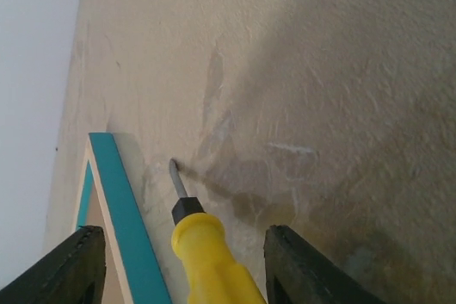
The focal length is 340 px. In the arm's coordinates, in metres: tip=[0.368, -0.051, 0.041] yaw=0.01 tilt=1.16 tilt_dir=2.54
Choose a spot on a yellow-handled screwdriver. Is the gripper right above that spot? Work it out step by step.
Yellow-handled screwdriver: pixel (226, 303)
Spot straight below the gripper: (207, 242)
Error right in the picture ≈ 0.015 m
Error up in the picture ≈ -0.011 m
Picture right, in the arm's axes = (cos(yaw), sin(yaw)) = (cos(0.01), sin(0.01)) = (1.000, 0.010)
Picture up, in the arm's axes = (-sin(yaw), cos(yaw)) = (-0.010, 1.000)
Move = error right × picture right + error up × picture up = 0.015 × (1.000, 0.010) + (-0.011) × (-0.010, 1.000) = (0.015, -0.011) m
New position = tip + move = (0.368, -0.051) + (0.015, -0.011) = (0.383, -0.062) m
Length of the move = √(0.015² + (-0.011)²) = 0.019 m
Lined up (within 0.02 m)? 0.019 < 0.02, so yes
